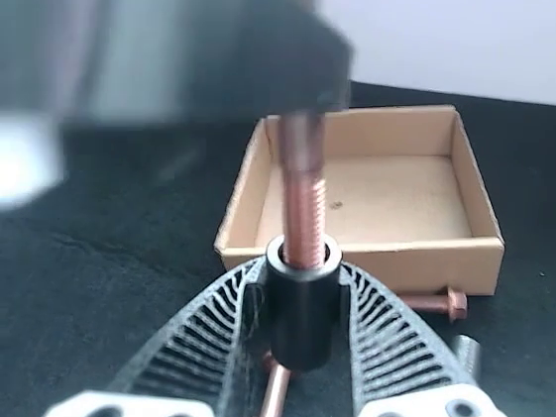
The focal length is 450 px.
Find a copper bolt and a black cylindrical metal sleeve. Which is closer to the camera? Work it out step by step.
Copper bolt: at (452, 303), depth ≈ 24.7 cm
Black cylindrical metal sleeve: at (302, 296), depth ≈ 11.4 cm
Compare the depths: 11.4 < 24.7
Answer: black cylindrical metal sleeve
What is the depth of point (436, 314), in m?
0.261
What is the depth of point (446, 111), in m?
0.350
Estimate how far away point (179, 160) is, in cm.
40.7
